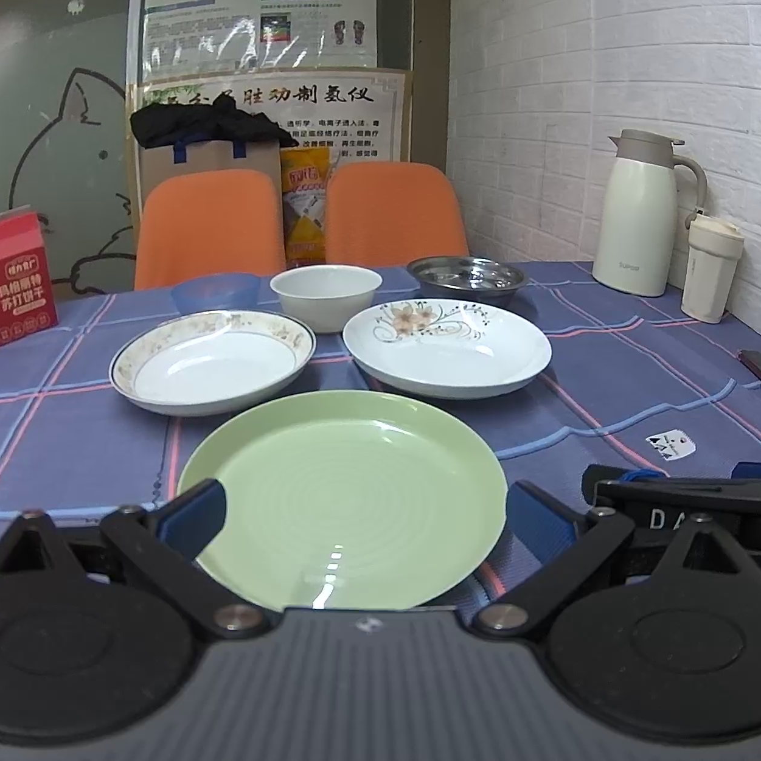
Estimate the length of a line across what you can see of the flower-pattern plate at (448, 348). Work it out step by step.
True size ≈ 17.1 cm
Edges: (343, 341), (551, 357)
Size in the image = √((551 - 343)² + (357 - 341)²) = 209 px
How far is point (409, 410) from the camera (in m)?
0.30
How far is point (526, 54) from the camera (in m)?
0.89
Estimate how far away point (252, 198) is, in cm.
96.0
